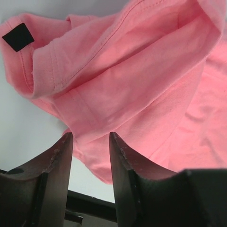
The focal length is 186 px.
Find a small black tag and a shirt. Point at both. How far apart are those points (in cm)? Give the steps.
Small black tag: at (18, 36), depth ≈ 14.2 cm
Shirt: at (143, 80), depth ≈ 14.7 cm
Difference in the image plane ≈ 10.2 cm
Depth difference = 14.7 − 14.2 = 0.5 cm
Total distance = √(difference in the image plane² + depth difference²) = √(10.2² + 0.5²) = 10.2 cm
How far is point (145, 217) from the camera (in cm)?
6.2
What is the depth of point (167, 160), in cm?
20.9
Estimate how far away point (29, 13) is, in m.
0.160
